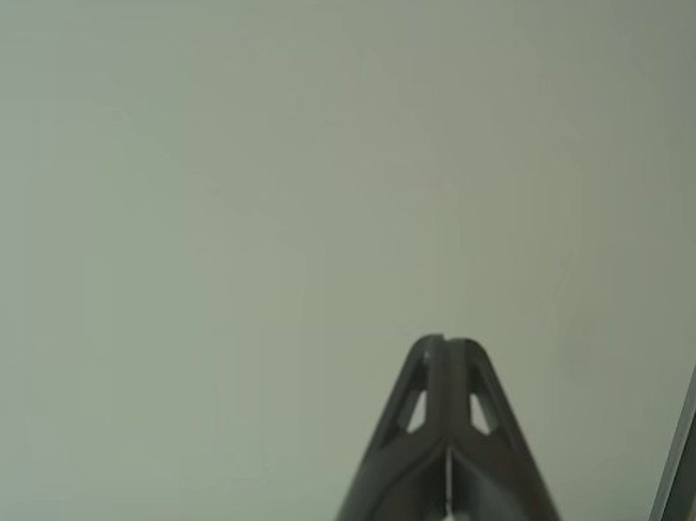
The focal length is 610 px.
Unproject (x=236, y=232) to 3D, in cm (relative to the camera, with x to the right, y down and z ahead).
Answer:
(-11.6, -2.8, 67.0)

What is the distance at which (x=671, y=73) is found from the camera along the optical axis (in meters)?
0.578

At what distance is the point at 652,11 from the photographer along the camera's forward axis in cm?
55.5

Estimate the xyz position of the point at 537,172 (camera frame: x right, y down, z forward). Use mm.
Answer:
(201, -94, 630)

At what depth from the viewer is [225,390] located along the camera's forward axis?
757 millimetres

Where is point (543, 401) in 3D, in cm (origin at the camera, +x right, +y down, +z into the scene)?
(25.7, 18.6, 76.0)

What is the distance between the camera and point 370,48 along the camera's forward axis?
0.589 meters

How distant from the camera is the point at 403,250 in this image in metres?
0.675

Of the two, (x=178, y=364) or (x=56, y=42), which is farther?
(x=178, y=364)

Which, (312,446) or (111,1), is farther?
(312,446)

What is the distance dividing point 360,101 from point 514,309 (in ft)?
0.975

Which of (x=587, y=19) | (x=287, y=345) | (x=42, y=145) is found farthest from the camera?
(x=287, y=345)

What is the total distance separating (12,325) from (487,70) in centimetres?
58.1

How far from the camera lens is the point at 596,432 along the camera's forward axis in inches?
30.68

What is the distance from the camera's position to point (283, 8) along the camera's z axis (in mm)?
578

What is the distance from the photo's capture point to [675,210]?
2.091ft

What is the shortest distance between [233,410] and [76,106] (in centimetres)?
38.3

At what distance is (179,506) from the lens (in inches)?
33.20

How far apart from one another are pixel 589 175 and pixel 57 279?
580mm

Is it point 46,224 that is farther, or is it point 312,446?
point 312,446

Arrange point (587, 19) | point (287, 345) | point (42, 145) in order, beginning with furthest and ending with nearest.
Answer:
1. point (287, 345)
2. point (42, 145)
3. point (587, 19)

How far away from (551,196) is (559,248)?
2.51 inches

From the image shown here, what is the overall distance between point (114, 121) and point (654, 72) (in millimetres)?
530
